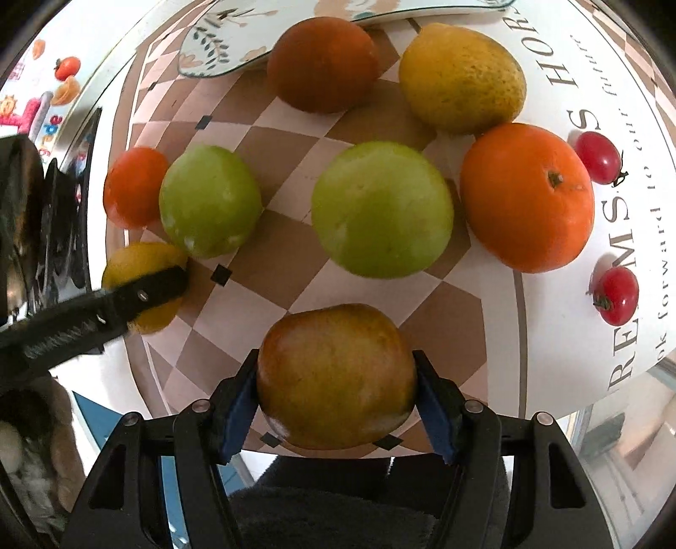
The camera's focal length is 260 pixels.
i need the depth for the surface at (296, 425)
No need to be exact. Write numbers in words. Three inches
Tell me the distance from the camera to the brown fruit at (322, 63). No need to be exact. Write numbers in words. Three inches
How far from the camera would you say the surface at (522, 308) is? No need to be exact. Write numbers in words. Four inches
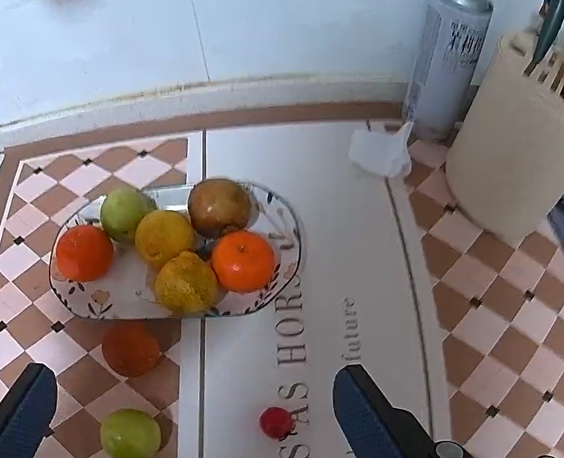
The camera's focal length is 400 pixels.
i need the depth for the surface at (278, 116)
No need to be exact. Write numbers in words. Twenty-one inches
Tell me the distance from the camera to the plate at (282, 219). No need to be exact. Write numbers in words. Seventeen inches
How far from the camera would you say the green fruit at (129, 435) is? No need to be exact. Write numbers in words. Eleven inches
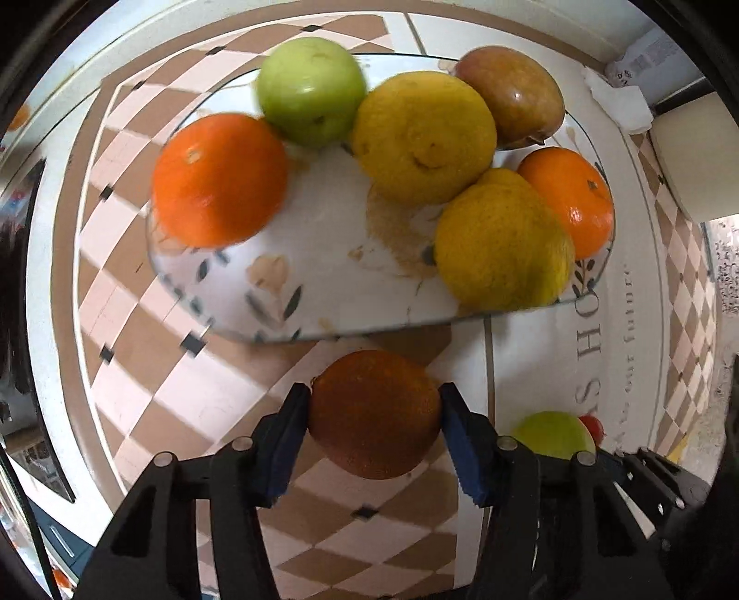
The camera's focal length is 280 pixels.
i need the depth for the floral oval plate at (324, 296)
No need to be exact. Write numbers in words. Five inches
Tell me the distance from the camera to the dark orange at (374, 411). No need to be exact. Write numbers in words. Four inches
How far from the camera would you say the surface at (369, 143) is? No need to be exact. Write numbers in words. Four inches
